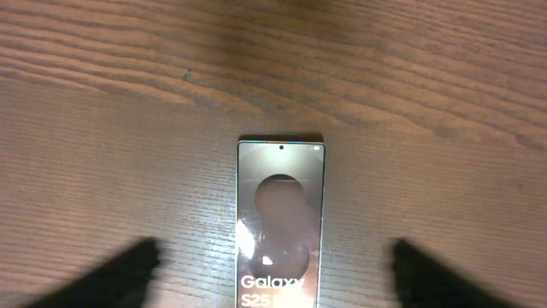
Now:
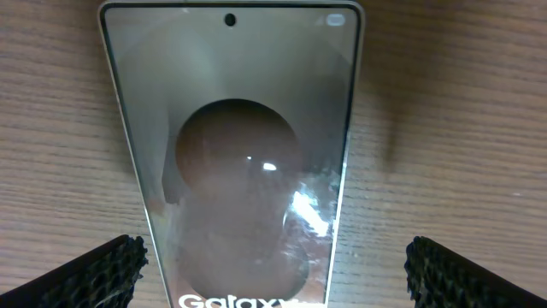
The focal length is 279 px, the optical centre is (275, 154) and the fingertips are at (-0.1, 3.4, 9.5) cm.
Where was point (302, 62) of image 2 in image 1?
[305, 162]
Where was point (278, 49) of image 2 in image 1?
[297, 157]
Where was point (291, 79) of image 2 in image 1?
[301, 167]
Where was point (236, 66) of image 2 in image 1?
[282, 162]
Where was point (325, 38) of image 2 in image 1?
[313, 154]
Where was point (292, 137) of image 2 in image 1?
[302, 189]
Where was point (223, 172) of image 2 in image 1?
[273, 205]
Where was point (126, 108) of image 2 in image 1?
[238, 178]
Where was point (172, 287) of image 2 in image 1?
[239, 271]
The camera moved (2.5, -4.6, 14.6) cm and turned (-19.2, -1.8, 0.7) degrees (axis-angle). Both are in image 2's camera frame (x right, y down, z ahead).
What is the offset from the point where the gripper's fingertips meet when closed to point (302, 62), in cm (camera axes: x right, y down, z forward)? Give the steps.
Match in image 1: (305, 162)
Lens distortion: small
Corrected for the turn = (305, 162) rotated by (19.2, 1.8, -0.7) degrees = (315, 65)
Parallax in x = 315 - 302 = 13 px
Pixels from centre = 315 - 275 = 40 px
Depth = (focal length · move right - pixels from centre · move ahead) / parallax = (279 · 2.5 - 40 · 14.6) / 13 = (697.5 - 584) / 13 = 113.5 / 13 = 8.7 cm
Right of the camera = (x - centre x) · depth / focal length = (302 - 275) · 8.7 / 279 = 0.8 cm
Down from the camera = (y - centre y) · depth / focal length = (62 - 154) · 8.7 / 279 = -2.9 cm
Offset = (right, down, depth) - fingertips = (0.8, -2.9, 8.7) - (-0.1, 3.4, 9.5) = (0.9, -6.3, -0.8) cm
Between the fingers? no
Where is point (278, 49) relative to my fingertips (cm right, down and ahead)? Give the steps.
Match in image 1: (297, 157)
Lens distortion: small
Corrected for the turn = (297, 157) rotated by (19.2, 1.8, -0.7) degrees = (307, 60)
Parallax in x = 307 - 278 = 29 px
Pixels from centre = 307 - 275 = 32 px
Depth = (focal length · move right - pixels from centre · move ahead) / parallax = (279 · 2.5 - 32 · 14.6) / 29 = (697.5 - 467.2) / 29 = 230.3 / 29 = 7.9 cm
Right of the camera = (x - centre x) · depth / focal length = (278 - 275) · 7.9 / 279 = 0.1 cm
Down from the camera = (y - centre y) · depth / focal length = (49 - 154) · 7.9 / 279 = -3.0 cm
Offset = (right, down, depth) - fingertips = (0.1, -3.0, 7.9) - (-0.1, 3.4, 9.5) = (0.2, -6.4, -1.6) cm
Between the fingers? no
